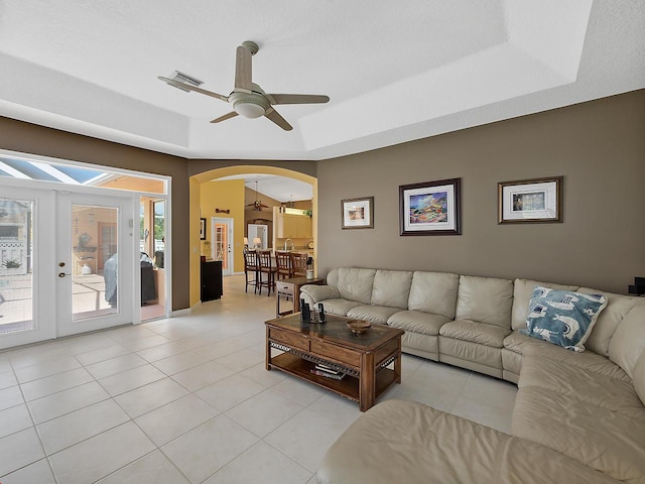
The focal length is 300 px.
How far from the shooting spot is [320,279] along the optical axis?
5113 mm

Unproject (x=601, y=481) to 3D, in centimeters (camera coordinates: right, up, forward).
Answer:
(105, -91, 112)

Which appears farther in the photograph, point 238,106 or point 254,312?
point 254,312

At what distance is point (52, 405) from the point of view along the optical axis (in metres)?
2.44

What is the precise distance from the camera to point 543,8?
83.7 inches

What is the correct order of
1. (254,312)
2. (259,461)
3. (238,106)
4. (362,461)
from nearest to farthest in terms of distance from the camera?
1. (362,461)
2. (259,461)
3. (238,106)
4. (254,312)

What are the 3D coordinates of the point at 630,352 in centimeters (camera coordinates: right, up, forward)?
(212, -76, 204)

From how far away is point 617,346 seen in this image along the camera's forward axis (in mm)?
2207

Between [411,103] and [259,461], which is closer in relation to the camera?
[259,461]

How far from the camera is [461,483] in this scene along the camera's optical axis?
3.70ft

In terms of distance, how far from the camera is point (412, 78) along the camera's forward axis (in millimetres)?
3312

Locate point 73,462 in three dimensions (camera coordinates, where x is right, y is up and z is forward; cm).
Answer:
(-154, -136, 184)

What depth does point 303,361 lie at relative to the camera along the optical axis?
3.06 metres

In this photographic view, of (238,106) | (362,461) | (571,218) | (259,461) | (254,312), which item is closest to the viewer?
(362,461)

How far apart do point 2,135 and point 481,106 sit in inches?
213

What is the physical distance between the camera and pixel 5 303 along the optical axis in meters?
3.60

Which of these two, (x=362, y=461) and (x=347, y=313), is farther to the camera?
(x=347, y=313)

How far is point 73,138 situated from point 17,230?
1.36m

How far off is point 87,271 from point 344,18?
4586 millimetres

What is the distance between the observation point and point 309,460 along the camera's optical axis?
187 cm

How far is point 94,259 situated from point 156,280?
1236 mm

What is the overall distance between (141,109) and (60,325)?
3095mm

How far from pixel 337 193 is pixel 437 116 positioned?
221cm
